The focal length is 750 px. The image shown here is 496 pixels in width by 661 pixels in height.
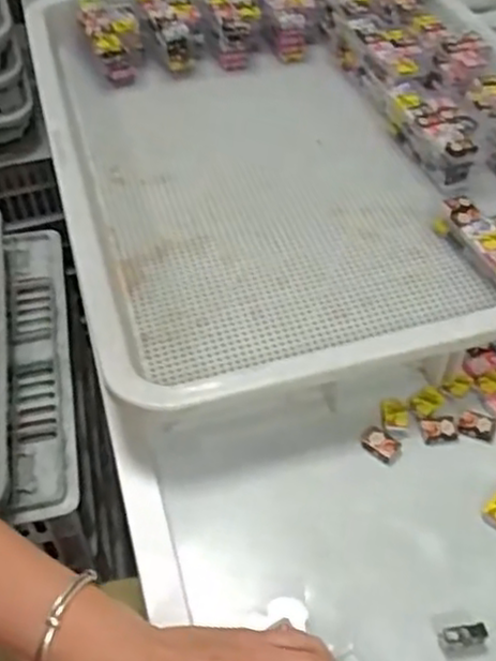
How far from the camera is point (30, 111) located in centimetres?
110.9

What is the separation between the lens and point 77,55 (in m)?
0.82

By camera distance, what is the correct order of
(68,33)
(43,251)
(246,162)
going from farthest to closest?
(43,251) → (68,33) → (246,162)

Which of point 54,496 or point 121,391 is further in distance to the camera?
point 54,496

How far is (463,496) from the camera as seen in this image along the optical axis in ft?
1.64

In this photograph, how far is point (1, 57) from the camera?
1045mm

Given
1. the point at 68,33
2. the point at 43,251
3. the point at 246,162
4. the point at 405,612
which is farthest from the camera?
the point at 43,251

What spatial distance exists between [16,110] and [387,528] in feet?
2.85

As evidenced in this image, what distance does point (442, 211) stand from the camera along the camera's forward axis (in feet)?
2.10

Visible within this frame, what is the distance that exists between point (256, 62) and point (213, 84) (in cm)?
6.5

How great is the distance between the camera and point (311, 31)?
874 millimetres

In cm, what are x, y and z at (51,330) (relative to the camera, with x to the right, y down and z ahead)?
(-23.4, 0.0, 92.0)

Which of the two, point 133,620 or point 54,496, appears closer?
point 133,620

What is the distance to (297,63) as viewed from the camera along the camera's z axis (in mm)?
847

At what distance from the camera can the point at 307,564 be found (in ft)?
1.57

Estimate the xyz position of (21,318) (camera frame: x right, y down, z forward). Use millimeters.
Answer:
(-277, -14, 943)

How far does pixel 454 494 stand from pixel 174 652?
0.21 meters

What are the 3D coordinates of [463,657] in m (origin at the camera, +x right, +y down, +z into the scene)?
(0.127, 0.193, 0.438)

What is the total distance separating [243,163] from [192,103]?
0.12 metres

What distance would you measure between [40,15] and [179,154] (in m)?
0.24

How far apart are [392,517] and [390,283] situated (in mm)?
210

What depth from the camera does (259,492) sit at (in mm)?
517

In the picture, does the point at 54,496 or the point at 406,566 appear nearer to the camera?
the point at 406,566
